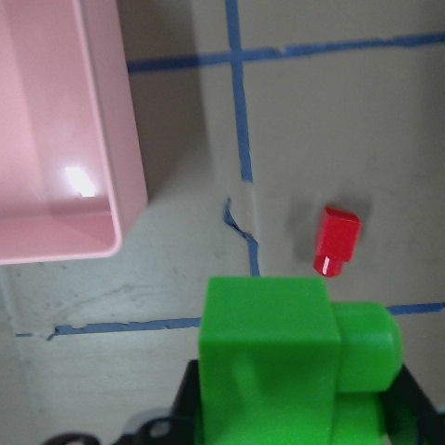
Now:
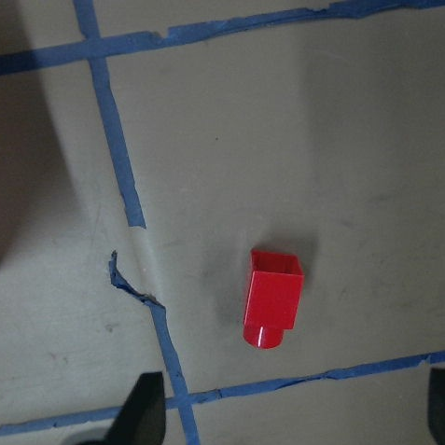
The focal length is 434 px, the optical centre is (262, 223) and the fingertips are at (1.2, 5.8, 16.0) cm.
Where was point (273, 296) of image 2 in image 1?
[337, 234]
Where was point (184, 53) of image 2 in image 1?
[294, 63]
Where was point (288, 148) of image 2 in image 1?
[356, 135]
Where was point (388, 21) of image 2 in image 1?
[432, 51]
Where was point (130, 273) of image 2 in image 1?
[238, 216]
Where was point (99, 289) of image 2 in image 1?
[215, 226]
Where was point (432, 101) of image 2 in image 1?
out of view
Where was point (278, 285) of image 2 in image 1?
[342, 226]
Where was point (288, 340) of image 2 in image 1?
[345, 275]
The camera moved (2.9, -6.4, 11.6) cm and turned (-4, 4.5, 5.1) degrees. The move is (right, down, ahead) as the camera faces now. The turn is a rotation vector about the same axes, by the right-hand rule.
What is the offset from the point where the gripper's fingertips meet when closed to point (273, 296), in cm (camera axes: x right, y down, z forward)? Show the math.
Match in image 1: (337, 234)
Lens distortion: small
Corrected for the turn = (337, 234) rotated by (4, -4.5, -5.1) degrees = (302, 199)
Shift in y = 199 - 296 = -97 px
Pixels from centre = 199 - 223 = -24 px
Depth = (focal length * move down - pixels from centre * move ahead) / shift = (434 * (-6.4) - (-24) * 11.6) / (-97) = (-2777.6 - (-278.4)) / (-97) = -2499.2 / (-97) = 25.8 cm
Right of the camera = (x - centre x) * depth / focal length = (273 - 262) * 25.8 / 434 = 0.7 cm
Down from the camera = (y - centre y) * depth / focal length = (296 - 223) * 25.8 / 434 = 4.3 cm
From the fingertips = (right, down, depth) - fingertips = (0.7, 4.3, 25.8) - (1.2, 5.8, 16.0) = (-0.5, -1.5, 9.8) cm
Is that point where the fingertips would close? no
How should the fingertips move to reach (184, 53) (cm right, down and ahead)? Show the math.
Match in image 1: (294, 63)
Lens distortion: small
Corrected for the turn = (294, 63) rotated by (4, -4.5, -5.1) degrees = (244, 27)
Shift in x = 244 - 184 = 60 px
Pixels from centre = 244 - 262 = -18 px
Depth = (focal length * move right - pixels from centre * move ahead) / shift = (434 * 2.9 - (-18) * 11.6) / 60 = (1258.6 - (-208.8)) / 60 = 1467.4 / 60 = 24.5 cm
Right of the camera = (x - centre x) * depth / focal length = (184 - 262) * 24.5 / 434 = -4.4 cm
Down from the camera = (y - centre y) * depth / focal length = (53 - 223) * 24.5 / 434 = -9.6 cm
From the fingertips = (right, down, depth) - fingertips = (-4.4, -9.6, 24.5) - (1.2, 5.8, 16.0) = (-5.6, -15.4, 8.5) cm
Is that point where the fingertips would close? no
